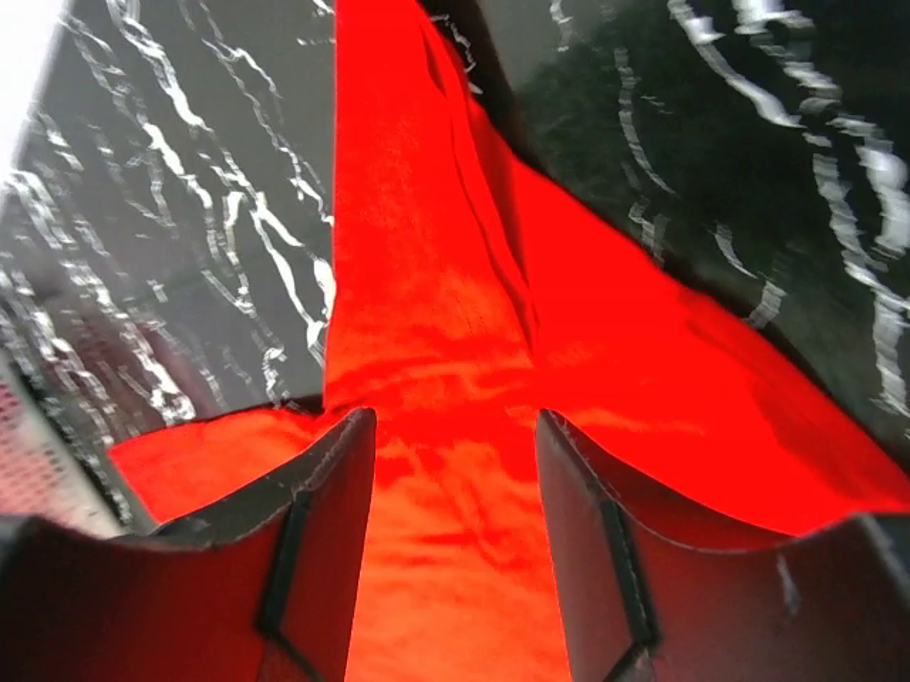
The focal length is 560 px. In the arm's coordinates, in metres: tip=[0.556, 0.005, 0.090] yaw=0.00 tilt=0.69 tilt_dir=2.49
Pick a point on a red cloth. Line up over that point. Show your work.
Red cloth: at (491, 306)
Going straight down, the gripper lands at: (560, 327)
Gap right in the picture: about -0.027 m
Gap up in the picture: about 0.004 m
Picture right, in the arm's axes = (cos(yaw), sin(yaw)) = (cos(0.00), sin(0.00)) = (1.000, 0.000)
Picture up, in the arm's axes = (-sin(yaw), cos(yaw)) = (0.000, 1.000)
Move = gap right * picture right + gap up * picture up = -0.027 * (1.000, 0.000) + 0.004 * (0.000, 1.000) = (-0.027, 0.004) m
New position = tip + move = (0.556, 0.005) + (-0.027, 0.004) = (0.529, 0.009) m
Length of the move = sqrt((-0.027)^2 + 0.004^2) = 0.027 m
Lined up before the move (within 0.02 m)? 0.027 >= 0.02, so no
